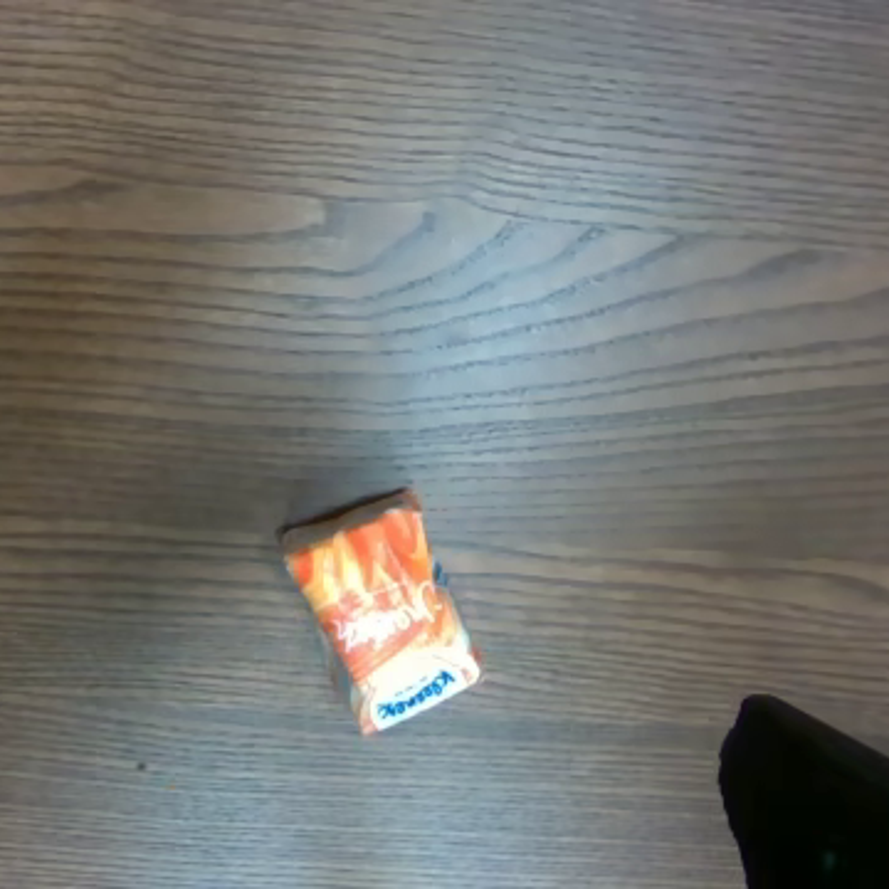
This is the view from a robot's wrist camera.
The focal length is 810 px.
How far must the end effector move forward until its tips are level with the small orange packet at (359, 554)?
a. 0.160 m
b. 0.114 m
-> a.
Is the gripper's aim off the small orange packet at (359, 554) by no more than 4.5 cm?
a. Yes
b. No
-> b.
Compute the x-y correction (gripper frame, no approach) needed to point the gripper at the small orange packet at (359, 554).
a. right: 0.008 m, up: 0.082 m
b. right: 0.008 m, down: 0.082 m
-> b.
